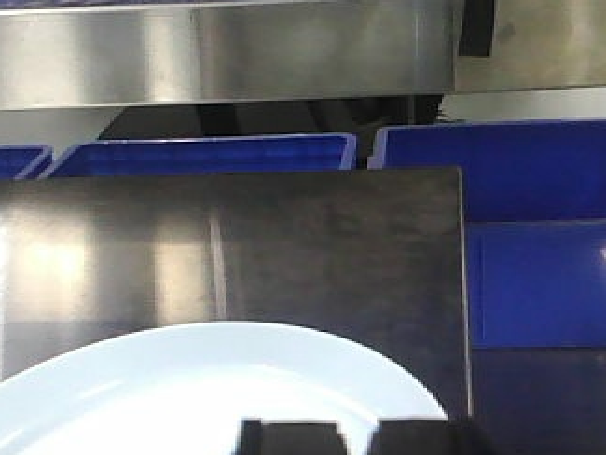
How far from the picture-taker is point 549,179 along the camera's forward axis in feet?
3.936

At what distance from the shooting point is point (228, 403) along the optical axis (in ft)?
1.157

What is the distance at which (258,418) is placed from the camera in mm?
339

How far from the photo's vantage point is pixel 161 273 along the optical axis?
0.467m

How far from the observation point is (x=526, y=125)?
1208 millimetres

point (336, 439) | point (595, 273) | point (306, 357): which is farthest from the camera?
point (595, 273)

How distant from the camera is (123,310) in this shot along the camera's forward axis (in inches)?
17.20

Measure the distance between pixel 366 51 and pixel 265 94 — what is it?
0.066 meters

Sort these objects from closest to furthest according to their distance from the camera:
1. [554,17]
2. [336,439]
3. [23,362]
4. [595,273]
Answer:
[336,439] → [23,362] → [554,17] → [595,273]

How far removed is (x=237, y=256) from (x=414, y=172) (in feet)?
0.428

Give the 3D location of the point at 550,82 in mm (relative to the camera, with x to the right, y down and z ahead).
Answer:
(143, -84, 526)

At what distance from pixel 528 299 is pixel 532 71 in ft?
1.926

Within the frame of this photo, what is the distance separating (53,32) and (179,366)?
0.270 metres

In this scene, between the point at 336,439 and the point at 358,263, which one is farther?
the point at 358,263

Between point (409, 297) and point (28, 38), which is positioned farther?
point (28, 38)

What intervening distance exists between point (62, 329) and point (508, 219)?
911mm

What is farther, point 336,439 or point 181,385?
point 181,385

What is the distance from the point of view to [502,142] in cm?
121.5

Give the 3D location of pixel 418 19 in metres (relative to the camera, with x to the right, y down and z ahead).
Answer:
(0.065, -0.117, 0.514)

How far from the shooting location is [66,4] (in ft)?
1.825

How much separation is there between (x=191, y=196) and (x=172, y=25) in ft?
0.328

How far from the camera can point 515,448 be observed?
99.7 cm

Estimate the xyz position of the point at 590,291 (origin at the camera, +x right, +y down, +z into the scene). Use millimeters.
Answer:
(331, 74, 1047)
